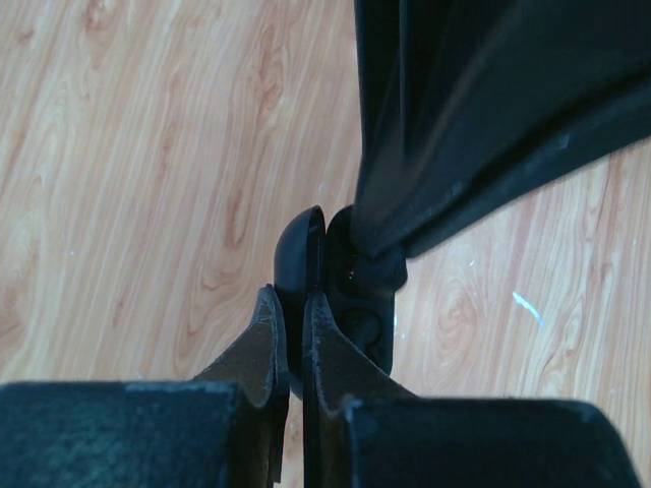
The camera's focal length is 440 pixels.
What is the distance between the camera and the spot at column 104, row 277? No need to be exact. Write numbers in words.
thirty-eight centimetres
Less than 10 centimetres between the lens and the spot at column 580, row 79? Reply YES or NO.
YES
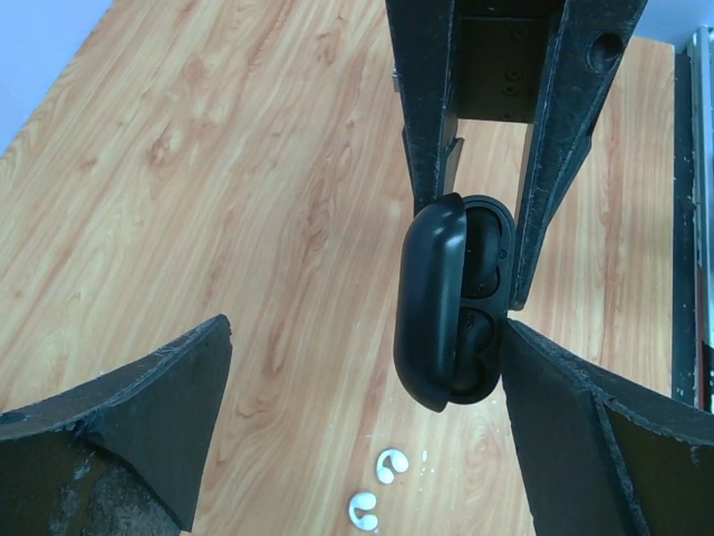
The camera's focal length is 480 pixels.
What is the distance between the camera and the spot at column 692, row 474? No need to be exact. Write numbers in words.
six centimetres
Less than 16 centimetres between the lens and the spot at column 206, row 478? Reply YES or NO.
NO
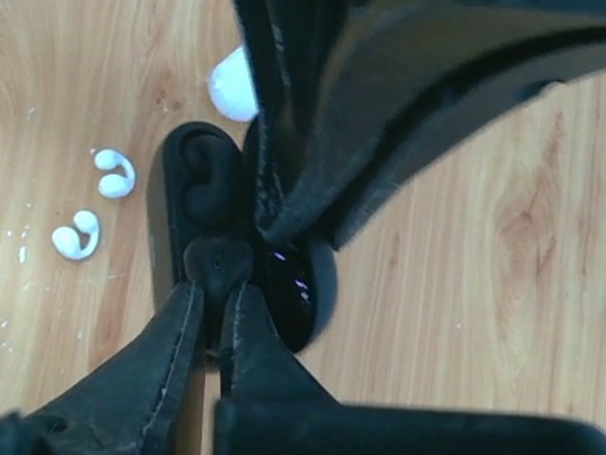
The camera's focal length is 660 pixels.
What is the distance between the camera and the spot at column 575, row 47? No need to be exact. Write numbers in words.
nine centimetres
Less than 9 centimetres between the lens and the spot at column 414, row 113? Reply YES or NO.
NO
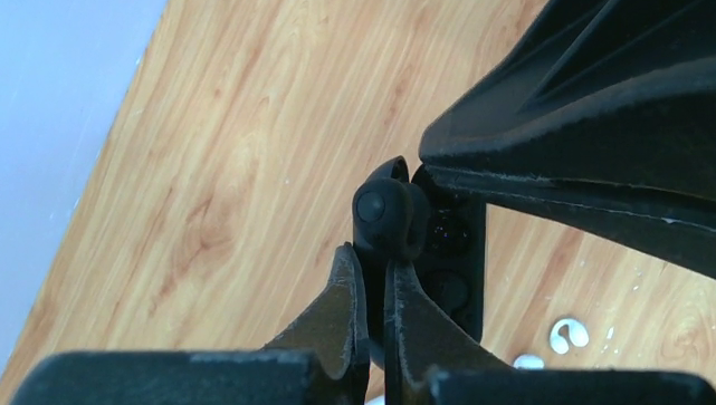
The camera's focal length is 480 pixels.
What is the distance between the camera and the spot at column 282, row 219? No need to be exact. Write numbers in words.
forty-four centimetres
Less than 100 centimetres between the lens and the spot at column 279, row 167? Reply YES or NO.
YES
